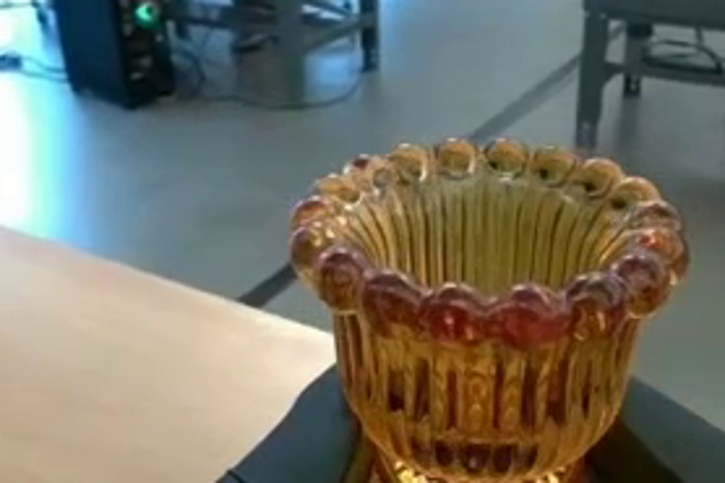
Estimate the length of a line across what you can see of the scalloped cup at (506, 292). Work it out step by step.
Actual span ≈ 3.8 cm
Opposite edges: (446, 142), (576, 464)
Span in the image = √((576 − 446)² + (464 − 142)²) = 347 px
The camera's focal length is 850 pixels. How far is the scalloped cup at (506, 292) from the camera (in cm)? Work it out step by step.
Distance = focal length × actual span ÷ span in the image = 850 × 3.8 ÷ 347 = 9.3 cm
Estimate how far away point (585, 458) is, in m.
0.096
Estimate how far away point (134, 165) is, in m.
2.836
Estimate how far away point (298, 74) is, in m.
3.221
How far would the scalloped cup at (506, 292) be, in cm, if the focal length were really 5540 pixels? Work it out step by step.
Distance = focal length × actual span ÷ span in the image = 5540 × 3.8 ÷ 347 = 60.7 cm
